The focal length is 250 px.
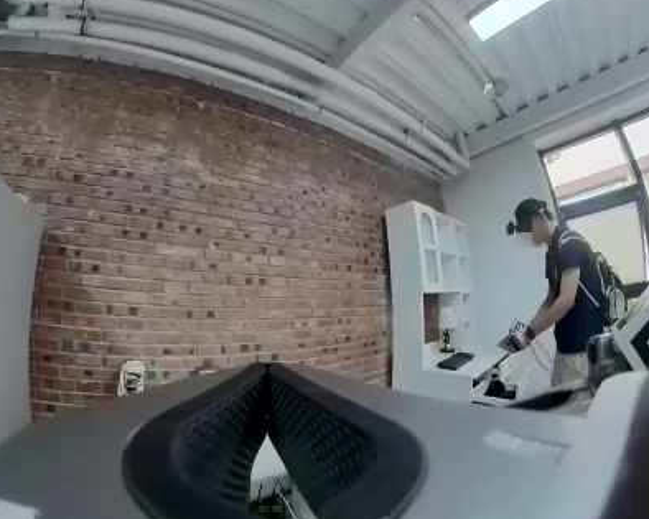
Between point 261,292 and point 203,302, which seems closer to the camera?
point 203,302

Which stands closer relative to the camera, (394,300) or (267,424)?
(267,424)

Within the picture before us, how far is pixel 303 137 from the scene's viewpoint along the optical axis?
1593 millimetres

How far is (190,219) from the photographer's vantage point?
1.042 meters

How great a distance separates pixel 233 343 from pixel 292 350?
341 mm

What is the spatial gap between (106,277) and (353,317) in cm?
139.9

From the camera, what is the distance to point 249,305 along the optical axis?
1184 millimetres

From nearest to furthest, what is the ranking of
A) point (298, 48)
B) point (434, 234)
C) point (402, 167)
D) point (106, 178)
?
point (106, 178) → point (298, 48) → point (434, 234) → point (402, 167)

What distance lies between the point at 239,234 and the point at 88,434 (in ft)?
4.021

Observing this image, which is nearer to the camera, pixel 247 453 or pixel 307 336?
pixel 247 453

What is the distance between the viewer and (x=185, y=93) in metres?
1.088

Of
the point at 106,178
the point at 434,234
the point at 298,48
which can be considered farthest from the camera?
the point at 434,234

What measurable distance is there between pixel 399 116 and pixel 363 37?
608 millimetres

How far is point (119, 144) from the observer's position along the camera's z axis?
843 mm

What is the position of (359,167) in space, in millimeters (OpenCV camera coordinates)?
(294, -716, 1920)

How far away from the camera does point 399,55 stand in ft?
4.907

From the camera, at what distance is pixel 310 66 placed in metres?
1.167

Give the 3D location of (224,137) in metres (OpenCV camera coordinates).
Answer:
(-0.529, -0.685, 1.213)

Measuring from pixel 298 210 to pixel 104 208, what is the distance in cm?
103.9

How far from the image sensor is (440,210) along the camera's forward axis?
2.718 m

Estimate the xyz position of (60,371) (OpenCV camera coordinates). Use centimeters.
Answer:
(-100.7, 48.1, 59.5)

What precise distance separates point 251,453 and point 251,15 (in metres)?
1.848

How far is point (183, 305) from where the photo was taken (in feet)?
3.209
